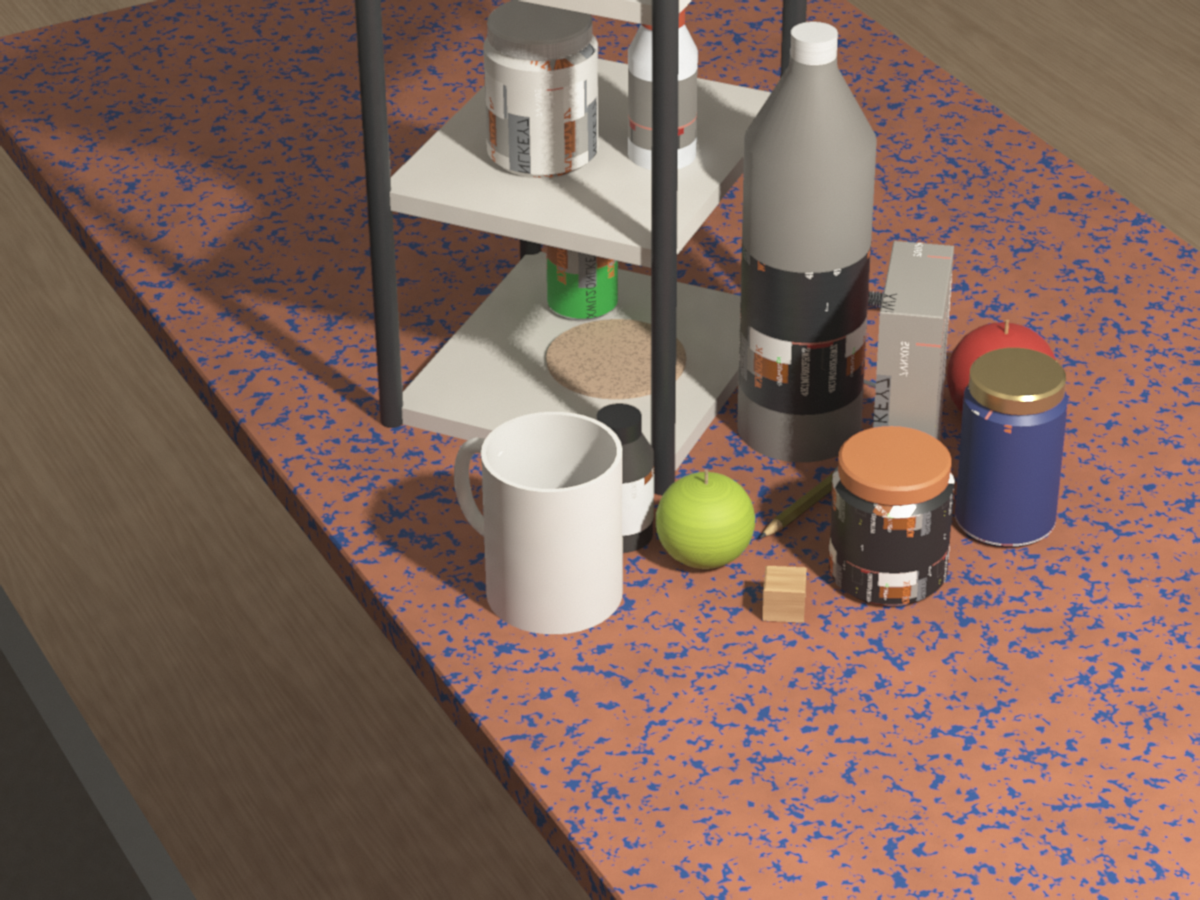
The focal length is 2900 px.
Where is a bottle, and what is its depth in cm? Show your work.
Position in the image: (805, 258)
Edge pixels: (742, 240), (870, 244)
Apparent span = sqrt((870 - 742)^2 + (244 - 240)^2) = 128 px
Physical span ≈ 8.6 cm
Distance = focal length * physical span / apparent span = 2900 * 8.6 / 128 = 194.8 cm
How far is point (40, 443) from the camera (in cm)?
321.3
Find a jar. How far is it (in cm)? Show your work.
Position in the image: (1011, 447)
Edge pixels: (1001, 546), (1021, 348)
Apparent span = sqrt((1021 - 1001)^2 + (546 - 348)^2) = 199 px
Physical span ≈ 13.3 cm
Distance = focal length * physical span / apparent span = 2900 * 13.3 / 199 = 193.8 cm
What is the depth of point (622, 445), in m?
1.901
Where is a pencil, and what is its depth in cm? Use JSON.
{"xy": [800, 506], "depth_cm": 196.9}
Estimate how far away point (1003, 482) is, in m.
1.907
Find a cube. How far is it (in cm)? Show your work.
Position in the image: (784, 594)
Edge pixels: (783, 621), (785, 567)
Apparent span = sqrt((785 - 783)^2 + (621 - 567)^2) = 54 px
Physical span ≈ 3.5 cm
Distance = focal length * physical span / apparent span = 2900 * 3.5 / 54 = 188.0 cm
